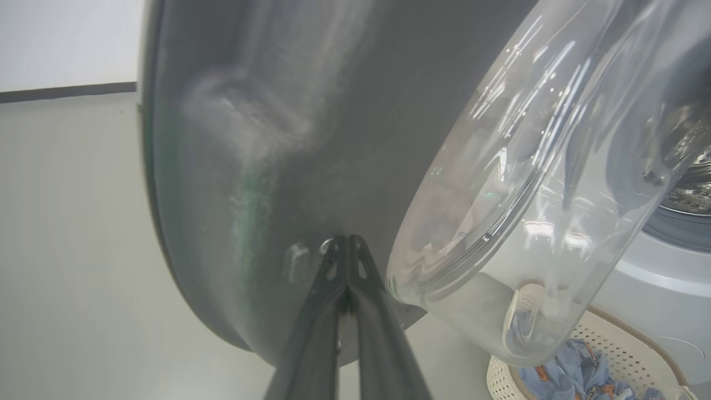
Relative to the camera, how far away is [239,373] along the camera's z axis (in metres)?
0.500

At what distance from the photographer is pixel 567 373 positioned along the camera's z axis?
0.474 meters

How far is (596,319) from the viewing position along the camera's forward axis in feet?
1.578

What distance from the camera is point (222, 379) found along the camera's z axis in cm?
48.9

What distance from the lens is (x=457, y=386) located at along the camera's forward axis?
1.676 feet

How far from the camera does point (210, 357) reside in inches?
20.14

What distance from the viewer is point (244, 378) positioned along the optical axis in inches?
19.47
